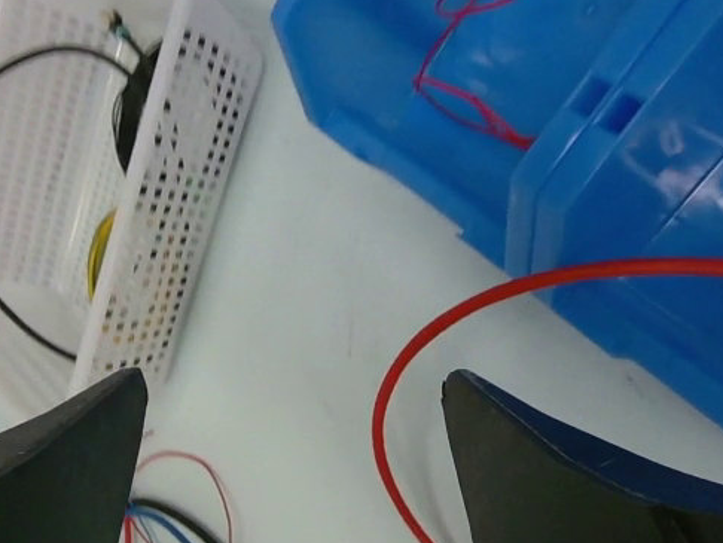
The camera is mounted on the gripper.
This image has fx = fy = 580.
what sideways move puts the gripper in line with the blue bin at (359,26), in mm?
31 right
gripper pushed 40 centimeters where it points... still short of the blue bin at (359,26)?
No.
